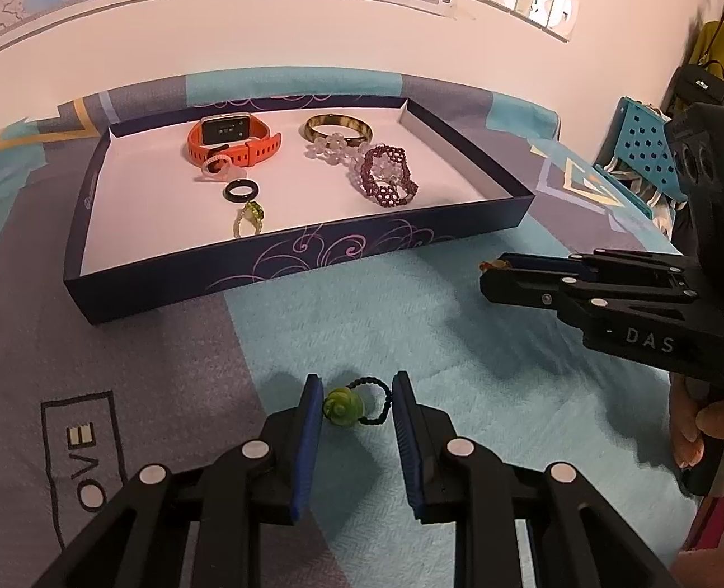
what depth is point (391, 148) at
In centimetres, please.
Roughly 25.5 centimetres
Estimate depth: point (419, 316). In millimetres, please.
Roughly 173 millimetres
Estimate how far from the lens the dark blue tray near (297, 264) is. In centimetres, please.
Roughly 17.2 centimetres
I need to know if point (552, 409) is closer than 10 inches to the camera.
Yes
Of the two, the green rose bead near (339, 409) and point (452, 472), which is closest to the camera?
Point (452, 472)
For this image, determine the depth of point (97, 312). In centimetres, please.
Roughly 12.5 centimetres
